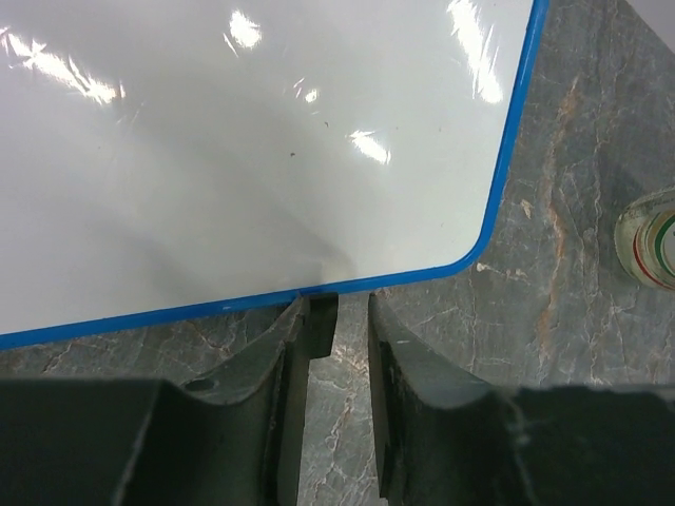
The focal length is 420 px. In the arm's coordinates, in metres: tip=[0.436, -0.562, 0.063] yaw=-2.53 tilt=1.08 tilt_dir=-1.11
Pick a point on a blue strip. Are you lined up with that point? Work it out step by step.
Blue strip: pixel (124, 322)
Spot straight below the gripper: (330, 309)
Gap right in the image ≈ -0.073 m
Gap up in the image ≈ -0.005 m
Image right, in the arm's axes = (cos(yaw), sin(yaw)) = (cos(-2.53), sin(-2.53)) = (-0.819, -0.574)
Image up, in the arm's axes = (-sin(yaw), cos(yaw)) = (0.574, -0.819)
Move = gap right × image right + gap up × image up = -0.073 × (-0.819, -0.574) + (-0.005) × (0.574, -0.819) = (0.057, 0.046) m
Goal = tip + move = (0.436, -0.562) + (0.057, 0.046) = (0.493, -0.516) m
Length of the move = √(0.057² + 0.046²) = 0.073 m
Lined up (within 0.02 m)? 0.073 ≥ 0.02, so no
